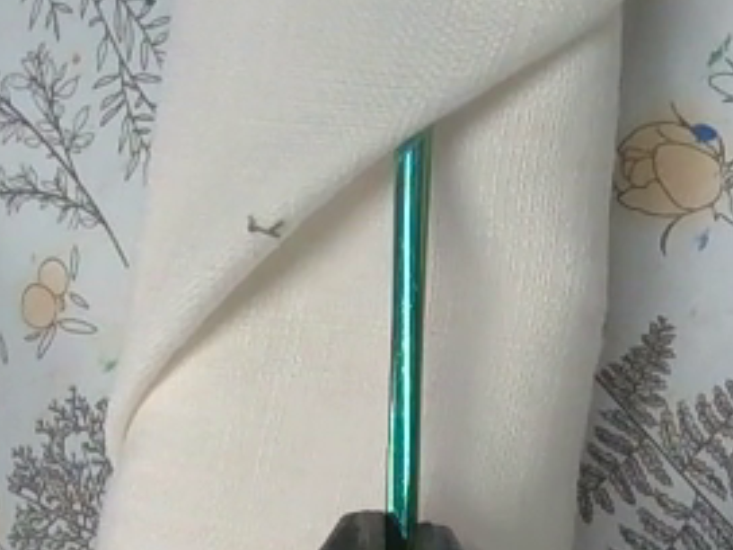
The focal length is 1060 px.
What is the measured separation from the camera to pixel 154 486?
18.1cm

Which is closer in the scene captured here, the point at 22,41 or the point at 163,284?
the point at 163,284

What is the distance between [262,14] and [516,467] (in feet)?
0.269

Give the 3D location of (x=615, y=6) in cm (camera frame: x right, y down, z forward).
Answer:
(3.7, -3.9, 16.0)

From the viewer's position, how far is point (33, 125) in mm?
239

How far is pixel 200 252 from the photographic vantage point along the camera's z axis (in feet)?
0.583

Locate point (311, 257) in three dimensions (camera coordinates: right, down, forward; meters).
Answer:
(-0.009, -0.002, 0.169)

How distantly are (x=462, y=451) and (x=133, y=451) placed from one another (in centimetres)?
6.2

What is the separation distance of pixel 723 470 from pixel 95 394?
5.14 inches

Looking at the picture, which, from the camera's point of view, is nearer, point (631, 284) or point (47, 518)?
point (631, 284)

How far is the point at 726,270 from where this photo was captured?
0.175 m

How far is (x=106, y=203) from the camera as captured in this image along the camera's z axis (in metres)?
0.229

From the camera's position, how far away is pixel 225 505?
0.174 metres

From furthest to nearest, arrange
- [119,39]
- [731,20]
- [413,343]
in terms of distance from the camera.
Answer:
[119,39] > [731,20] > [413,343]

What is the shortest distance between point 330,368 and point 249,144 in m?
0.038

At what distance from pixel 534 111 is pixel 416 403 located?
47 mm

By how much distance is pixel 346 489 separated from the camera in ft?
0.538

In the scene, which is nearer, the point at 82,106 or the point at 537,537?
the point at 537,537

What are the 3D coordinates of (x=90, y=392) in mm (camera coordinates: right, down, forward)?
(-59, 26, 229)

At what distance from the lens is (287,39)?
173mm

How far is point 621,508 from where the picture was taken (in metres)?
0.179

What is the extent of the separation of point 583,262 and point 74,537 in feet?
0.435

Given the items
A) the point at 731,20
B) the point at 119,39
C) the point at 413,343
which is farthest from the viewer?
the point at 119,39
